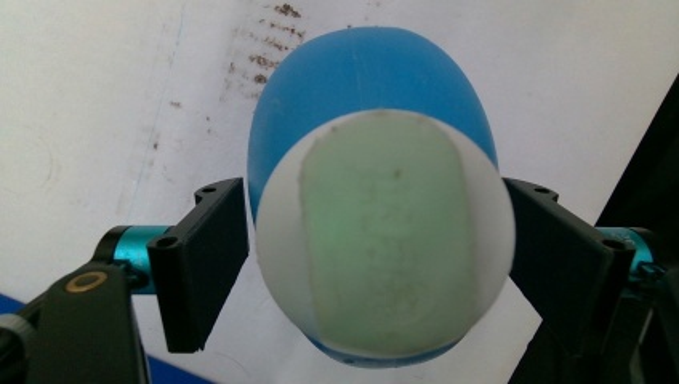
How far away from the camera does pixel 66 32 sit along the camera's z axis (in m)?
0.23

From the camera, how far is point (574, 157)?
22.1 centimetres

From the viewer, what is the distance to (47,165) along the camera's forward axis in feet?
0.79

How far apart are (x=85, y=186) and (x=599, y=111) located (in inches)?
13.60

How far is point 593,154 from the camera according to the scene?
220mm

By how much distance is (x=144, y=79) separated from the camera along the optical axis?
227 millimetres

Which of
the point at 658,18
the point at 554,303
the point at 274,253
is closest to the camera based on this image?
the point at 274,253

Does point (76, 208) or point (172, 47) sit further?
point (76, 208)

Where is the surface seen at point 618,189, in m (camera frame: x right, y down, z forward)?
(0.186, -0.001, 0.228)

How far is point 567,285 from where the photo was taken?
0.252 feet

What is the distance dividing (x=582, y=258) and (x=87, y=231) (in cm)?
29.0

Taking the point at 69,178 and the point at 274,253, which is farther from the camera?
the point at 69,178

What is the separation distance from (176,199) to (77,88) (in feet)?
0.32

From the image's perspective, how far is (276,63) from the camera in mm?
221

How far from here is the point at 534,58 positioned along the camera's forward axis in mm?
212

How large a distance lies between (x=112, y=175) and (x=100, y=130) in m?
0.03

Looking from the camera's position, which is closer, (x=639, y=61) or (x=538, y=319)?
(x=639, y=61)

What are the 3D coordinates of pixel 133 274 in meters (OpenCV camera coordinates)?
(-0.044, 0.018, 0.075)

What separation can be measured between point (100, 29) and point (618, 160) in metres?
0.35

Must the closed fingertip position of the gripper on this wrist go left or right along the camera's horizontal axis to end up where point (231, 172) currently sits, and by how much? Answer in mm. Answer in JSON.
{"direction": "left", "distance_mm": 83}

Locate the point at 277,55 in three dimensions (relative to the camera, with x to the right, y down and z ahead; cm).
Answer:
(-3.8, -8.6, 22.0)

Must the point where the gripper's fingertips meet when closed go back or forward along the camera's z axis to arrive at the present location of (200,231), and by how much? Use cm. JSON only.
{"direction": "back", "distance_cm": 3.6}

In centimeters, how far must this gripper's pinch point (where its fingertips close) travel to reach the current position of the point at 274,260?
7.4

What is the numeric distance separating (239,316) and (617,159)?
27.6 cm

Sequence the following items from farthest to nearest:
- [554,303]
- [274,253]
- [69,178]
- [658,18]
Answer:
[69,178] > [658,18] > [554,303] > [274,253]

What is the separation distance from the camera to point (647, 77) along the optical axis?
0.21 metres

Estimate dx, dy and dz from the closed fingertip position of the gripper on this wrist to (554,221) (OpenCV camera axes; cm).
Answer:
(4.0, 0.1, -3.2)
